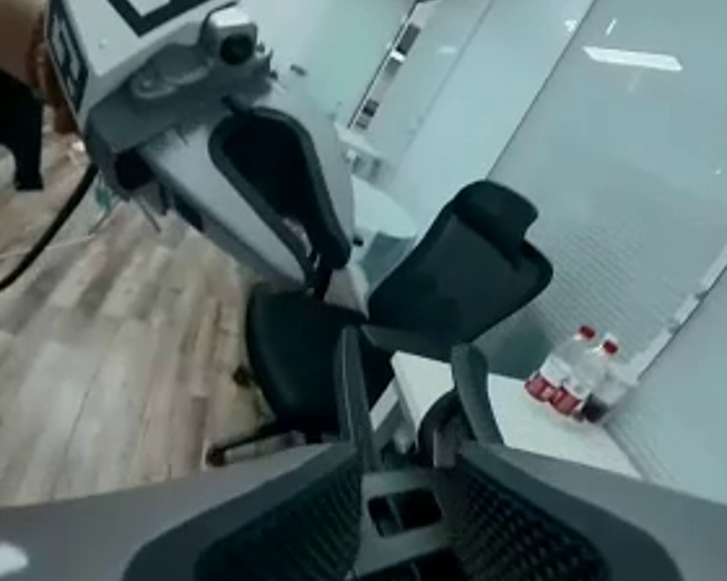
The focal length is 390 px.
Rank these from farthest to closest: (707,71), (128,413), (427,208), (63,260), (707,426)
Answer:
(427,208) > (63,260) > (128,413) > (707,71) > (707,426)

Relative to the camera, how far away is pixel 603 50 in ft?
3.649

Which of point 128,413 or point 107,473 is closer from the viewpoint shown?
point 107,473

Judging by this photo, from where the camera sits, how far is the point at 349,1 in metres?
3.373

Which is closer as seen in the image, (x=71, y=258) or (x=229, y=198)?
(x=229, y=198)

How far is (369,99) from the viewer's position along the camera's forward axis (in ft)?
12.588

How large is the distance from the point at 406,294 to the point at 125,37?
1135mm

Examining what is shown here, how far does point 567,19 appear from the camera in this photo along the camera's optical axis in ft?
4.348

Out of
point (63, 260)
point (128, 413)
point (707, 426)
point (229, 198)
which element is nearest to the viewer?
point (229, 198)

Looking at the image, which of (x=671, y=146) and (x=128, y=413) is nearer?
(x=671, y=146)

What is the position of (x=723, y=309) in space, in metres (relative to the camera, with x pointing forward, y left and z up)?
(0.648, -0.779, -0.057)

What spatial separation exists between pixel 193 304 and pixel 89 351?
0.521 metres

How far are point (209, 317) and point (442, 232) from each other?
1042 millimetres

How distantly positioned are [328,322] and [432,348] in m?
0.484

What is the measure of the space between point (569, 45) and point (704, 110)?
75.4 cm

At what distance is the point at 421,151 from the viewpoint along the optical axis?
7.407ft

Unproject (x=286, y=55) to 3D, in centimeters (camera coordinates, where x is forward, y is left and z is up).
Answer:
(360.9, 83.5, 236.7)

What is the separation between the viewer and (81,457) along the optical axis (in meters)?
0.920

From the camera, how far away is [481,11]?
2.069 m

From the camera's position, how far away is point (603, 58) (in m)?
1.104

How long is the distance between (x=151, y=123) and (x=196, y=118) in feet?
0.080

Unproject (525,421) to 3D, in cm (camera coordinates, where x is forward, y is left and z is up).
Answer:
(71.3, -31.3, -26.4)

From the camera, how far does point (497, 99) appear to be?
5.453 feet
